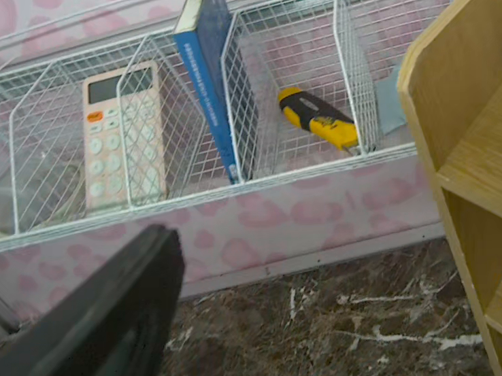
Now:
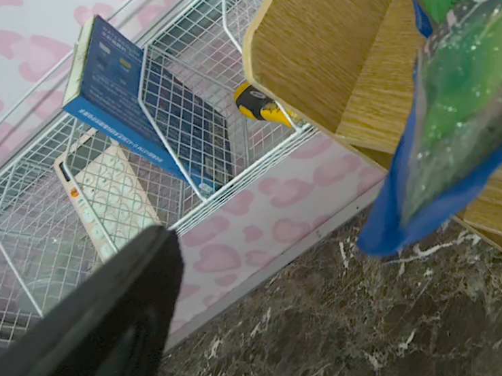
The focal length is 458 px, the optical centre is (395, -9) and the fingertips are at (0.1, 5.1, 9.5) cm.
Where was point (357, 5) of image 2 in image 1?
[486, 66]
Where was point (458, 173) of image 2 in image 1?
out of view
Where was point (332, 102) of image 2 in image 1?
[445, 143]
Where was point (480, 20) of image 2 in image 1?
out of view
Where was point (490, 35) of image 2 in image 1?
out of view
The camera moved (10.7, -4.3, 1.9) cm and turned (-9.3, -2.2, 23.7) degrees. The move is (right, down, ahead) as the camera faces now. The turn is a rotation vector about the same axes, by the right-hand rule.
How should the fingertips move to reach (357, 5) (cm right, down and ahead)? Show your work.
In image 1: (486, 66)
Lens distortion: small
Without the rotation = (486, 66) rotated by (9.3, 2.2, -23.7) degrees = (511, -53)
Shift in x = 511 - 357 = 154 px
Pixels from centre = 511 - 395 = 116 px
Depth = (focal length * move right - pixels from centre * move ahead) / shift = (458 * 10.7 - 116 * 1.9) / 154 = (4900.6 - 220.4) / 154 = 4680.2 / 154 = 30.4 cm
Right of the camera = (x - centre x) * depth / focal length = (357 - 395) * 30.4 / 458 = -2.5 cm
Down from the camera = (y - centre y) * depth / focal length = (5 - (-9)) * 30.4 / 458 = 0.9 cm
Offset = (right, down, depth) - fingertips = (-2.5, 0.9, 30.4) - (0.1, 5.1, 9.5) = (-2.6, -4.2, 20.9) cm
If I closed now, would that point be between the fingertips? no
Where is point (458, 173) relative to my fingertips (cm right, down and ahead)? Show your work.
In image 1: out of view, so can't triangulate
Estimated depth ≈ 11.0 cm
Right of the camera ≈ 1.5 cm
Down from the camera ≈ 4.1 cm
Offset = (right, down, depth) - fingertips = (1.5, 4.1, 11.0) - (0.1, 5.1, 9.5) = (1.4, -1.0, 1.5) cm
If I closed now, would that point be between the fingertips? no
